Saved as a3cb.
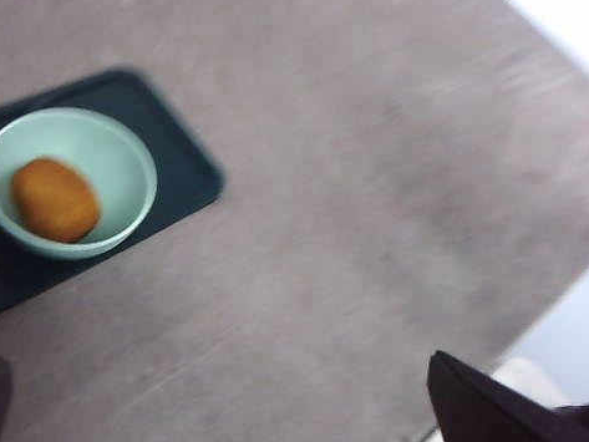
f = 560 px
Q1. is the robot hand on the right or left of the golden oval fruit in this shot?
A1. right

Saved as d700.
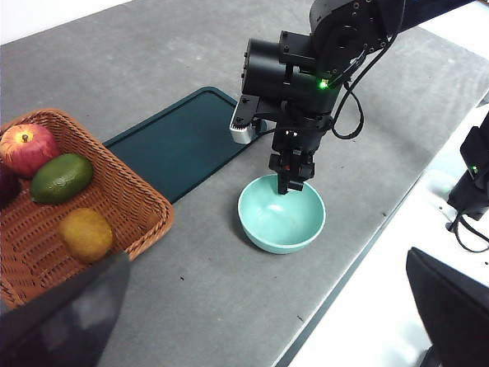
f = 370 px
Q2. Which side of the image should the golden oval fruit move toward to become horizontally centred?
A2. right

